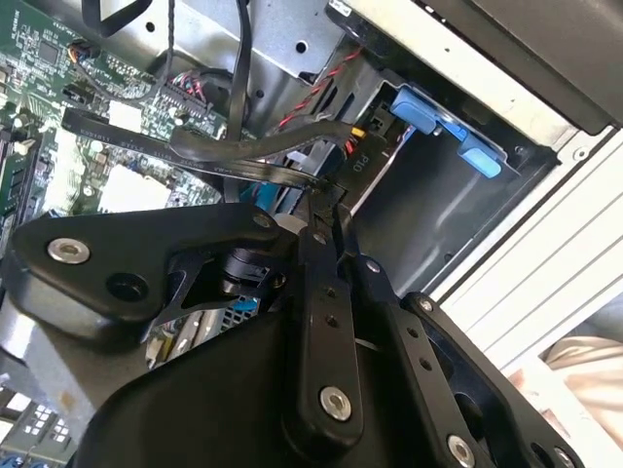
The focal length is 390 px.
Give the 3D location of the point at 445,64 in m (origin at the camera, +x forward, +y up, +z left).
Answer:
(0.116, 0.051, -0.041)

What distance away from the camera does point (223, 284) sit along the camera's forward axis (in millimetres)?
105

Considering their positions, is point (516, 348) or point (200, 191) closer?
point (200, 191)

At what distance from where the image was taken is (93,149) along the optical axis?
0.28 m

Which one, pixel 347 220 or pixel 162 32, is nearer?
pixel 347 220

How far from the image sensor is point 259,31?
0.17 metres

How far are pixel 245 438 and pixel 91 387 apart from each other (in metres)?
0.03

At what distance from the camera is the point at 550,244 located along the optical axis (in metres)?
0.35

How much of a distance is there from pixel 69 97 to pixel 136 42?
5.9cm

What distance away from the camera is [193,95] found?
258 mm

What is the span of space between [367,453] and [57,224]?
0.07 m

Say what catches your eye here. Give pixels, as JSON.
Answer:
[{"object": "black cable plug", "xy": [326, 190]}]

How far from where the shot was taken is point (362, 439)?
0.07 metres

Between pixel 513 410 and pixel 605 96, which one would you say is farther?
pixel 605 96

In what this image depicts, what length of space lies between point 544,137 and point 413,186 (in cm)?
10.2

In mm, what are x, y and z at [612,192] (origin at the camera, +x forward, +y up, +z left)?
(325, 35, -258)

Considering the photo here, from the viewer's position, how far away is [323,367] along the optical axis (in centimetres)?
7.0

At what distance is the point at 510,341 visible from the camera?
16.48 inches
